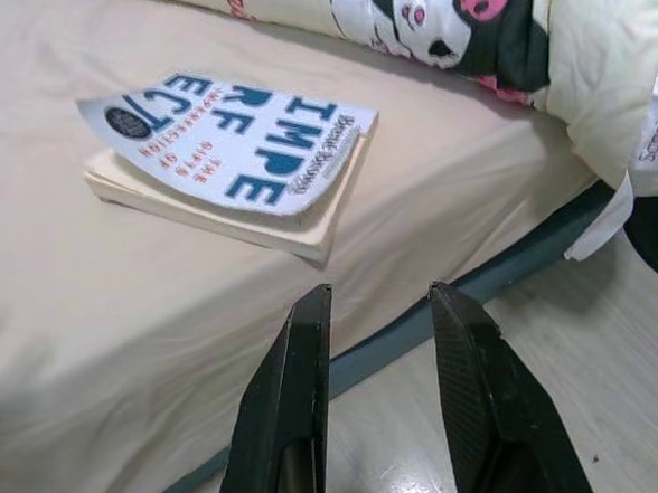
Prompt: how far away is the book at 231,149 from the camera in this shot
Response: 0.365 m

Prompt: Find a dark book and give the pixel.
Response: No dark book in view, so I can't say.

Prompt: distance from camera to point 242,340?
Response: 0.363 m

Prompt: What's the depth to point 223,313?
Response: 0.342 m

